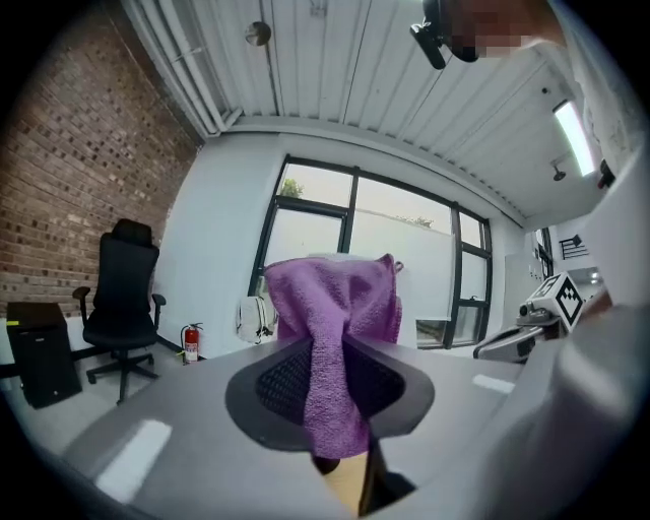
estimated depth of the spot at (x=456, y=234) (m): 1.8
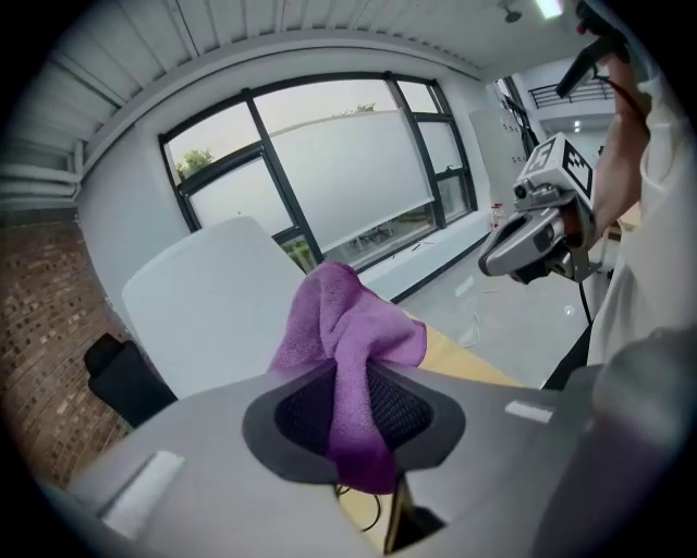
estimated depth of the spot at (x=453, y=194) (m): 2.0
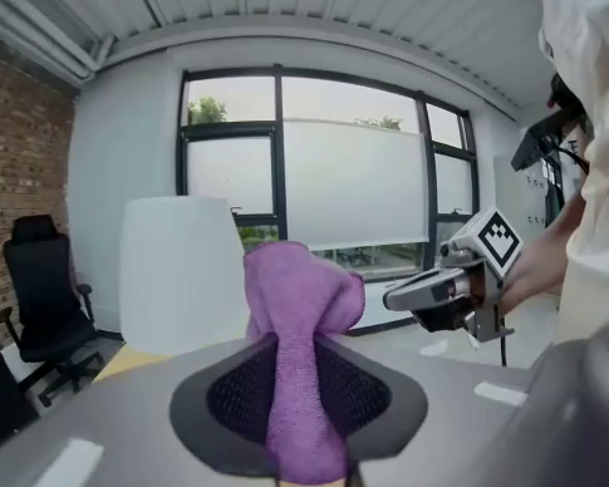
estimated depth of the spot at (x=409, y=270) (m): 2.0
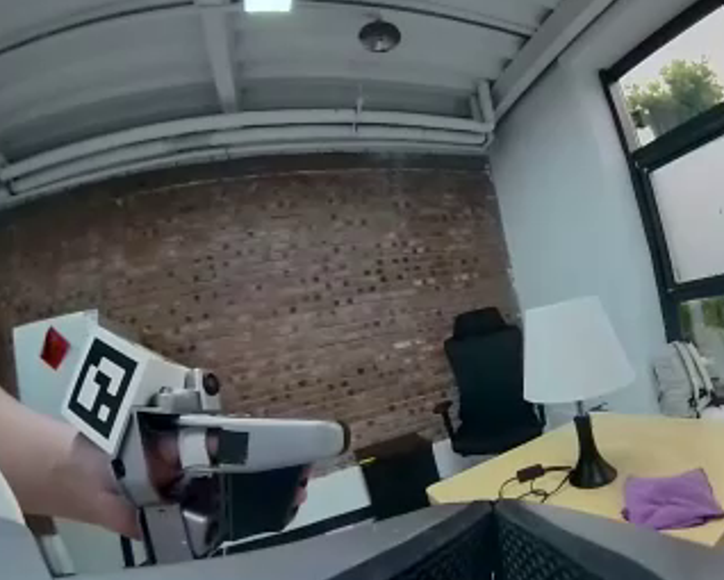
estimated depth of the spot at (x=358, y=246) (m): 2.5
